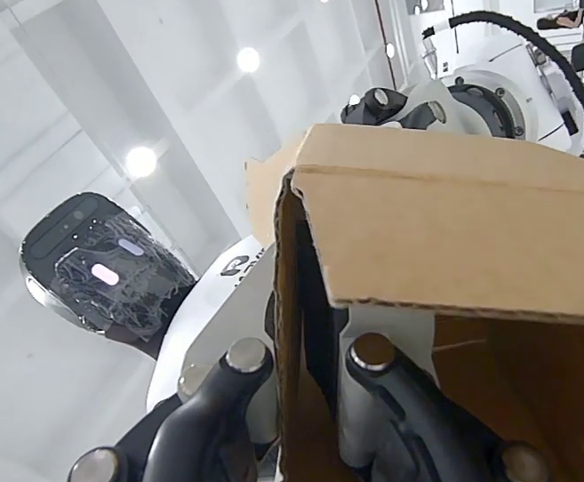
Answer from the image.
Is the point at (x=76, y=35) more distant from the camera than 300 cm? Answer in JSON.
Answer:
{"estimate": true}
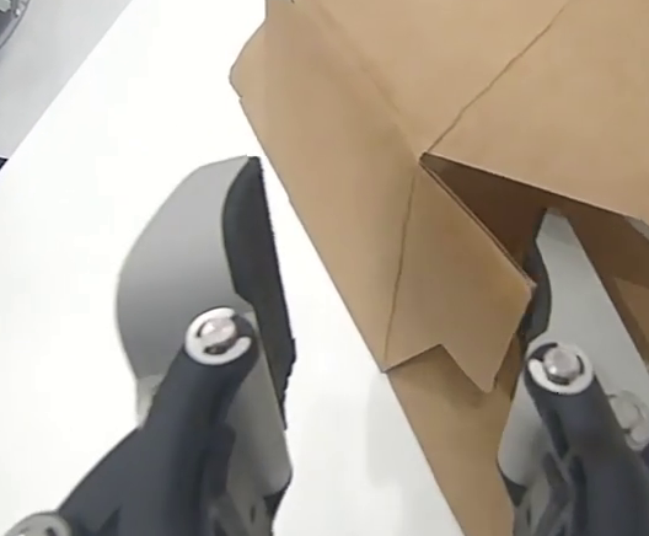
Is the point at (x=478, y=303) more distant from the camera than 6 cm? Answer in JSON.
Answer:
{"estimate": true}
